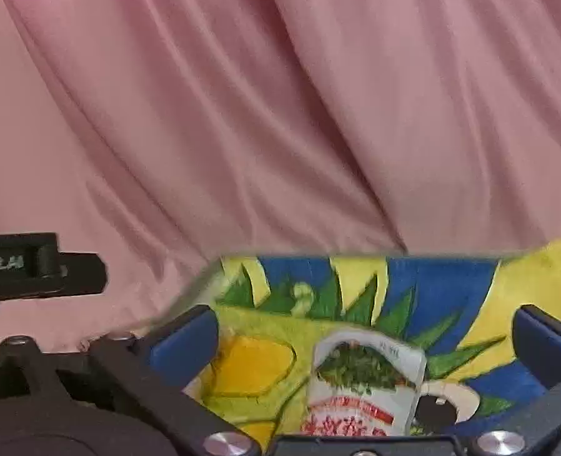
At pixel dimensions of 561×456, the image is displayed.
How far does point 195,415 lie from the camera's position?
2.68 inches

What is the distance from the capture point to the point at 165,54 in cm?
45.4

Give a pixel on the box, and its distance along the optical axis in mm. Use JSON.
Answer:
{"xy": [548, 285], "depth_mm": 326}

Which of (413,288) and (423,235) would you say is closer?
(413,288)

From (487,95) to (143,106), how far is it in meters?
0.344

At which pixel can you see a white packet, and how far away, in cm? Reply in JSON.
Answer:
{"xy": [363, 391], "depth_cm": 28.0}

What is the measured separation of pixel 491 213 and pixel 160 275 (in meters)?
0.363

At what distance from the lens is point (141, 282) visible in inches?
20.24

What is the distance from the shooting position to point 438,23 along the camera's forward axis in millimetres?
394

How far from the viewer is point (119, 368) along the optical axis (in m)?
0.081

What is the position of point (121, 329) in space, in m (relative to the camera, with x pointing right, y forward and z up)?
(-0.162, 0.445, -0.102)

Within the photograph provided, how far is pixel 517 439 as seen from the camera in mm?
54

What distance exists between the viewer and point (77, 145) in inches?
20.90

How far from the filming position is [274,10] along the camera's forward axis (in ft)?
1.447

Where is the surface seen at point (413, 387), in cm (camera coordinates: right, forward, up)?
(8.7, 29.6, -11.0)

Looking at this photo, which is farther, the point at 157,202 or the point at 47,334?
the point at 157,202

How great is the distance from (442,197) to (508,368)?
0.197m

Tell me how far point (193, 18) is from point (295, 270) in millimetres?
271

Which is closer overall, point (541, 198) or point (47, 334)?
point (541, 198)
